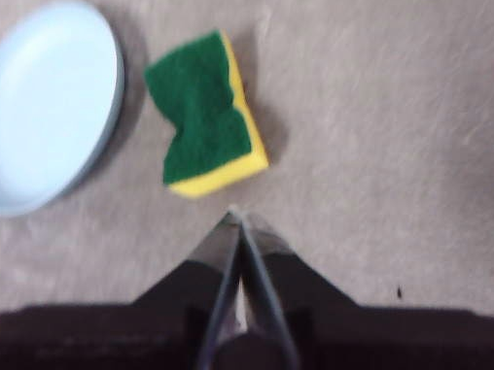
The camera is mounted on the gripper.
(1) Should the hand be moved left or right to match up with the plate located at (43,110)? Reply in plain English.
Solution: Measured against the claw, the plate located at (43,110) lies left.
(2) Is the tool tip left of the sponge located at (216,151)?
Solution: No.
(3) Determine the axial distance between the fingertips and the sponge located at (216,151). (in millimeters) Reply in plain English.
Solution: Looking down the gripper's axis, the fingertips are behind the sponge located at (216,151) by 132 mm.
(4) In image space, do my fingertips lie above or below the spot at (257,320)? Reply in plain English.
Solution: In the picture, the fingertips are above the spot at (257,320).
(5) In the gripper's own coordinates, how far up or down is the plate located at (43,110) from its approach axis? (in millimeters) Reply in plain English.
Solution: For the arm to point straight at the plate located at (43,110), its up/down shift in the gripper's frame is 55 mm down.
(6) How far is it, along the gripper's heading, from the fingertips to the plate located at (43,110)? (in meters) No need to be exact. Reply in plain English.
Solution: The approach-axis offset between the TCP and the plate located at (43,110) is 0.28 m.
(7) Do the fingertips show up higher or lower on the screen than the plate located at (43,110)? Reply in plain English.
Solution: The fingertips are lower in the photo.
